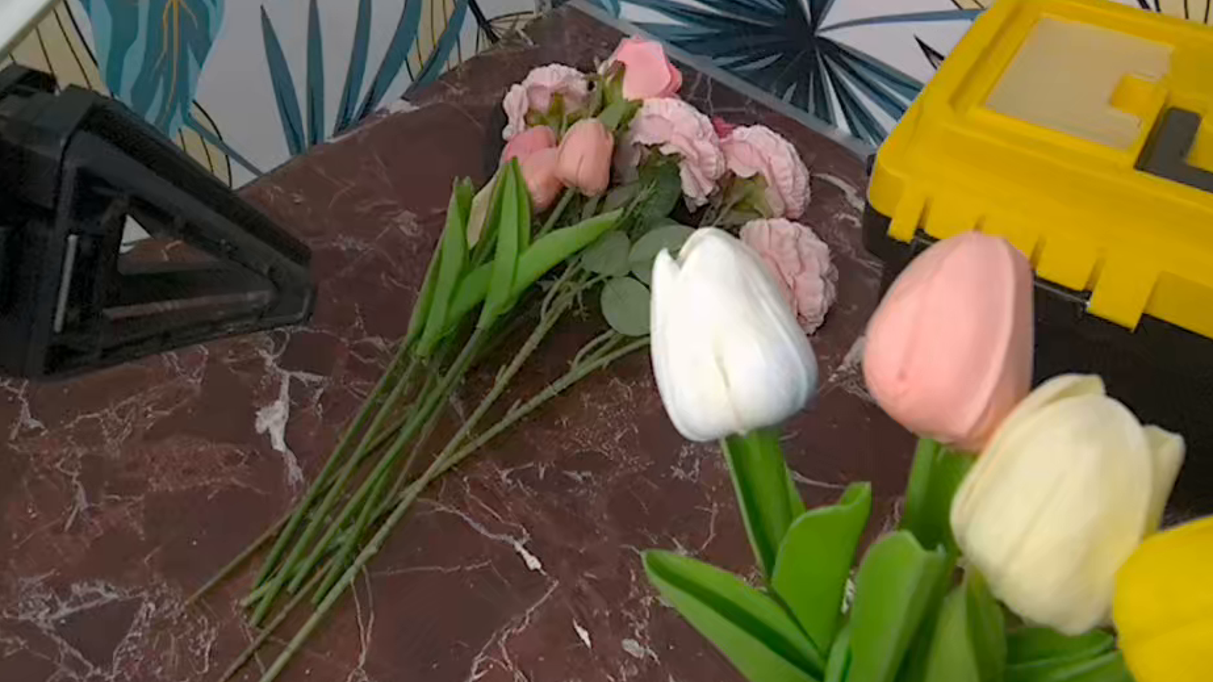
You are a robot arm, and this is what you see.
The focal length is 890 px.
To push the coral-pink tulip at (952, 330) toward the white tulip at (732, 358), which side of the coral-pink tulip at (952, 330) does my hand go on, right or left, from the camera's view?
Right

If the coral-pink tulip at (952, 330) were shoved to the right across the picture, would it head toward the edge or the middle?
The edge

